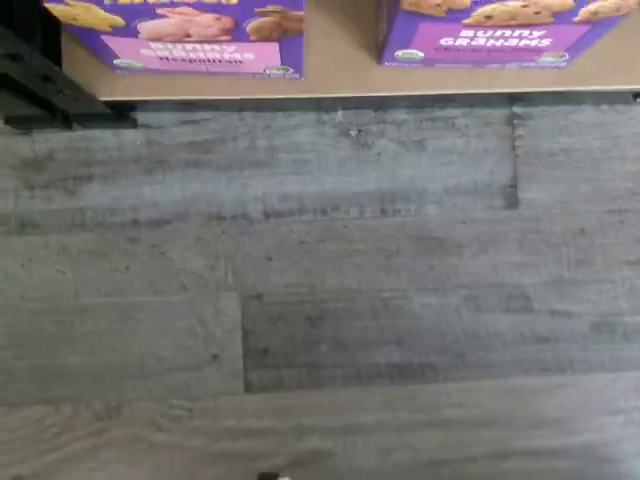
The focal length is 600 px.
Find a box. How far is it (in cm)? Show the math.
Pixel: (216, 37)
Edge pixels: (79, 39), (303, 39)
Span in pixels = 303 − 79 = 224 px
Real span ≈ 13.6 cm
Depth = focal length × real span ÷ span in pixels = 600 × 13.6 ÷ 224 = 36.4 cm
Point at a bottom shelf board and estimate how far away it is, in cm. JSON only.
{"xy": [343, 69], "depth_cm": 44.9}
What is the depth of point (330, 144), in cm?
51.7
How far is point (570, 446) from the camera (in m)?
0.510
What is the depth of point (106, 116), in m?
0.484
